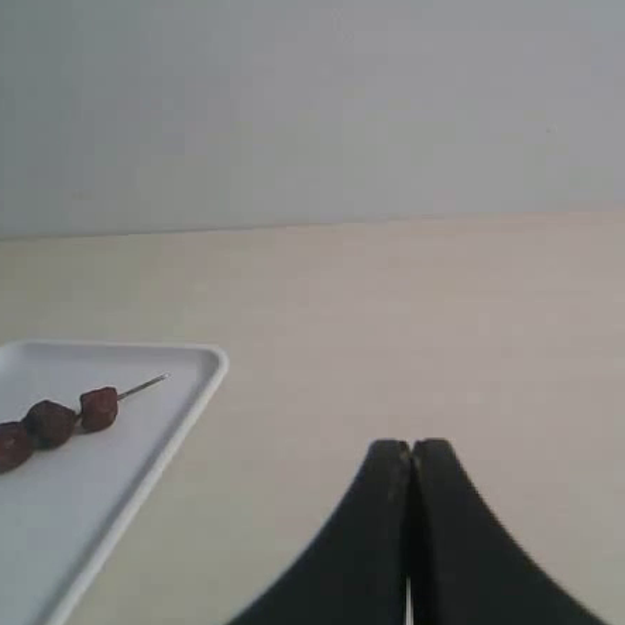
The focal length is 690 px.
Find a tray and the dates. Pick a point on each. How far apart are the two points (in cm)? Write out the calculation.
Tray: at (172, 408), depth: about 45.2 cm
Dates: at (51, 425), depth: about 41.1 cm
Offset in the image plane: about 5.7 cm
Depth offset = 45.2 - 41.1 = 4.1 cm
Total distance = sqrt(offset in the image plane^2 + depth offset^2) = sqrt(5.7^2 + 4.1^2) = 7.0 cm
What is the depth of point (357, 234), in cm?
66.0
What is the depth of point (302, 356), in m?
0.493
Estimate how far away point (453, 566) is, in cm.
7.8
